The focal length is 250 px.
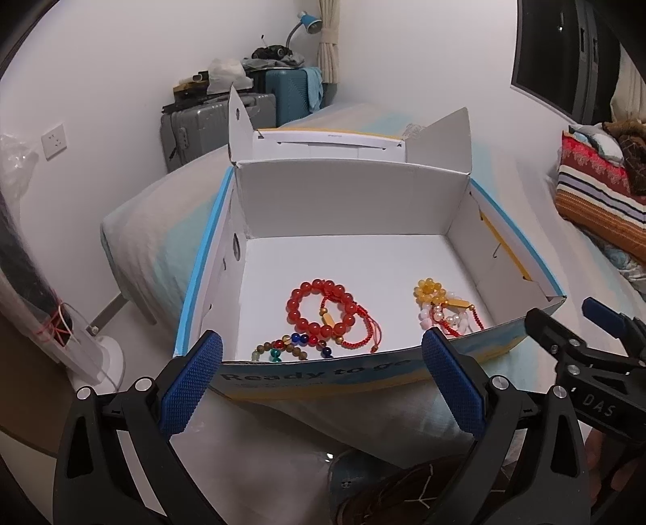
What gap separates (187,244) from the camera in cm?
33.8

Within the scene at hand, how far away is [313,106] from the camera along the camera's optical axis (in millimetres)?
1095

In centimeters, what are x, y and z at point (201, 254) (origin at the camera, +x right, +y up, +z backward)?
(-8.8, 0.8, -16.7)

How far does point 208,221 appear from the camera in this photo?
191mm

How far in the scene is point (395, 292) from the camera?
0.300m

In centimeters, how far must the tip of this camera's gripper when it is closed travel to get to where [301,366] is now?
2.5

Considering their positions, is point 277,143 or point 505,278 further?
point 277,143

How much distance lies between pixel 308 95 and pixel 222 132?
57.7 centimetres

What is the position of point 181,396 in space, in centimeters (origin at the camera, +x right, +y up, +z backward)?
(-4.8, -4.6, -6.7)

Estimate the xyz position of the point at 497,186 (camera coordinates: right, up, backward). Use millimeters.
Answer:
(617, 276, -676)

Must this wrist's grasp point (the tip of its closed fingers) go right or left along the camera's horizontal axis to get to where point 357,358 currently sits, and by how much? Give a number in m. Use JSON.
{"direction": "right", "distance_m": 0.021}

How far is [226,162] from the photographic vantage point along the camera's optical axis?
20.42 inches

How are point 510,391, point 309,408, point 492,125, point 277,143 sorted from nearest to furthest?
point 510,391 < point 309,408 < point 277,143 < point 492,125

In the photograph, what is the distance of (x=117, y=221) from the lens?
0.400 meters

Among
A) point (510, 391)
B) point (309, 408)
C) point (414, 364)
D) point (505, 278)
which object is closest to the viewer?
point (510, 391)

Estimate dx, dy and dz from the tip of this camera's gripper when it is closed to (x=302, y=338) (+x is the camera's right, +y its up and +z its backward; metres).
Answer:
(-0.019, -0.040, -0.113)

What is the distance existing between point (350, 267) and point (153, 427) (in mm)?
295

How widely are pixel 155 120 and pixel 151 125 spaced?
0.027 metres

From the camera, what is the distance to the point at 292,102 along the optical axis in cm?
97.8

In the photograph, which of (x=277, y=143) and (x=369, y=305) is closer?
(x=369, y=305)

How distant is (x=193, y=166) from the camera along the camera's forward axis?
50.0 centimetres

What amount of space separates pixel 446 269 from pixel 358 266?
5.31 inches

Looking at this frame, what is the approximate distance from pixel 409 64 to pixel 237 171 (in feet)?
4.233

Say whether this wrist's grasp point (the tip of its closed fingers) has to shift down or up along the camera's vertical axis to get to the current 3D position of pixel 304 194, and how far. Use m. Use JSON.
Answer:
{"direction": "up", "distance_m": 0.125}

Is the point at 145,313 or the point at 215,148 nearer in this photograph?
the point at 145,313

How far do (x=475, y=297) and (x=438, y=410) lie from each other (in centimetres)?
17.4

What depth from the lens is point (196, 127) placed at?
25.05 inches
